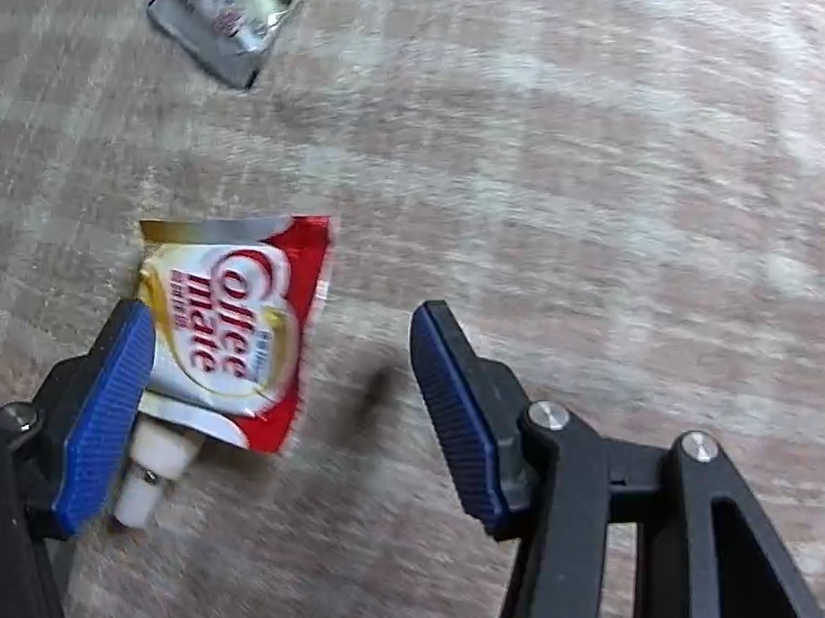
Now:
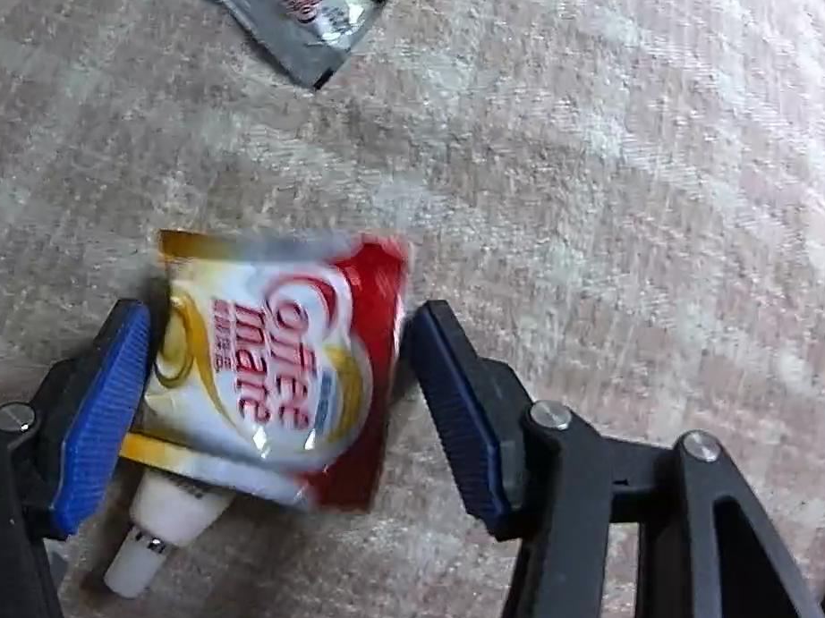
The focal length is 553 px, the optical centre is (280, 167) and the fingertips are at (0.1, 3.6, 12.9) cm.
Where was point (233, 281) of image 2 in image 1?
[193, 258]
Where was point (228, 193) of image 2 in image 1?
[188, 185]
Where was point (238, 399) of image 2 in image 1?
[191, 352]
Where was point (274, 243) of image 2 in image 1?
[226, 225]
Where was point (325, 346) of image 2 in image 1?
[262, 307]
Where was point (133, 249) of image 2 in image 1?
[125, 242]
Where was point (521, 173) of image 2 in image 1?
[435, 122]
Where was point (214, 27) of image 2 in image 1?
[169, 56]
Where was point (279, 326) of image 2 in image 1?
[224, 292]
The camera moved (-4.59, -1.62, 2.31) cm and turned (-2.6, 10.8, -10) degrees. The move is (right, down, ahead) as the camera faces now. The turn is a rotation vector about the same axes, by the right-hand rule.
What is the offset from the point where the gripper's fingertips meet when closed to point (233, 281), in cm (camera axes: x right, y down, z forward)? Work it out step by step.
In image 1: (193, 258)
Lens distortion: small
With the camera's turn undone = (193, 258) rotated by (2.6, -10.8, 10) degrees = (70, 210)
Shift in x = 70 - 233 = -163 px
Pixels from centre = 70 - 280 = -210 px
Depth = (focal length × move right - pixels from centre × move ahead) / shift = (553 × (-4.59) - (-210) × 2.31) / (-163) = (-2538.27 - (-485.1)) / (-163) = -2053.17 / (-163) = 12.6 cm
Right of the camera = (x - centre x) × depth / focal length = (233 - 280) × 12.6 / 553 = -1.1 cm
Down from the camera = (y - centre y) × depth / focal length = (281 - 167) × 12.6 / 553 = 2.6 cm
From the fingertips = (right, down, depth) - fingertips = (-1.1, 2.6, 12.6) - (0.1, 3.6, 12.9) = (-1.2, -1.0, -0.3) cm
If I closed now, would that point be between the fingertips? maybe
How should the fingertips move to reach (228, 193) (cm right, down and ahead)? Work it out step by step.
In image 1: (188, 185)
Lens distortion: small
With the camera's turn undone = (188, 185) rotated by (2.6, -10.8, 10) degrees = (77, 134)
Shift in x = 77 - 228 = -151 px
Pixels from centre = 77 - 280 = -203 px
Depth = (focal length × move right - pixels from centre × move ahead) / shift = (553 × (-4.59) - (-203) × 2.31) / (-151) = (-2538.27 - (-468.93)) / (-151) = -2069.34 / (-151) = 13.7 cm
Right of the camera = (x - centre x) × depth / focal length = (228 - 280) × 13.7 / 553 = -1.3 cm
Down from the camera = (y - centre y) × depth / focal length = (193 - 167) × 13.7 / 553 = 0.6 cm
From the fingertips = (right, down, depth) - fingertips = (-1.3, 0.6, 13.7) - (0.1, 3.6, 12.9) = (-1.4, -3.0, 0.8) cm
If I closed now, would that point be between the fingertips? no
